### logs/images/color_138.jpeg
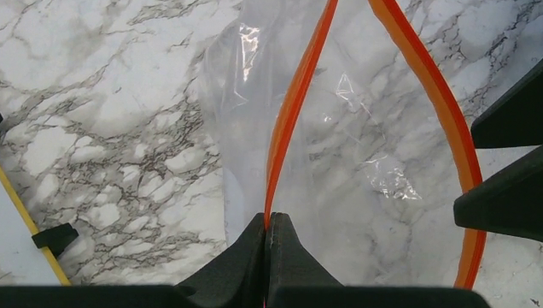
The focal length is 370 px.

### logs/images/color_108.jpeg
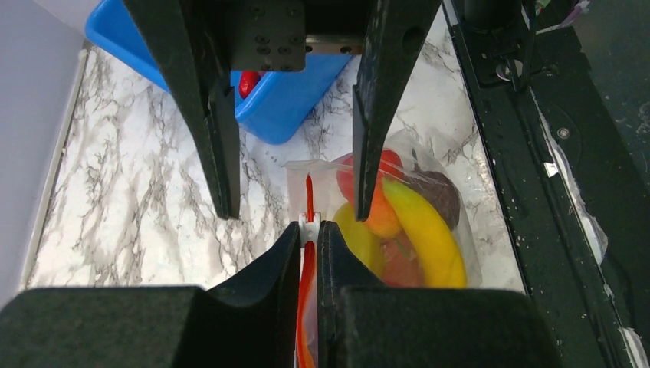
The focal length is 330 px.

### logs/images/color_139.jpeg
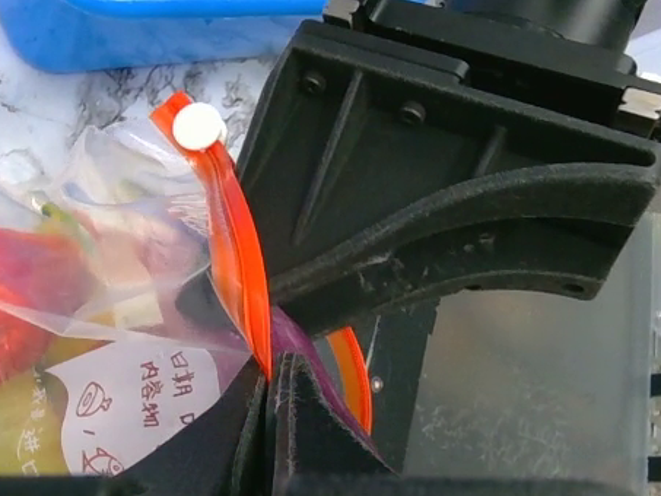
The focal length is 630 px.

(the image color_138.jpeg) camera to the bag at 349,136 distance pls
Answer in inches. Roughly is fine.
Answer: 14
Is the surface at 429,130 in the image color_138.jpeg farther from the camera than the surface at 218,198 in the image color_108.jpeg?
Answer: yes
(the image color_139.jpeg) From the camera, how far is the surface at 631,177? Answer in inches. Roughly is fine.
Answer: 6
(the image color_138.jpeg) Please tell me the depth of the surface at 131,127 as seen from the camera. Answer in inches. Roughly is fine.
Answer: 15
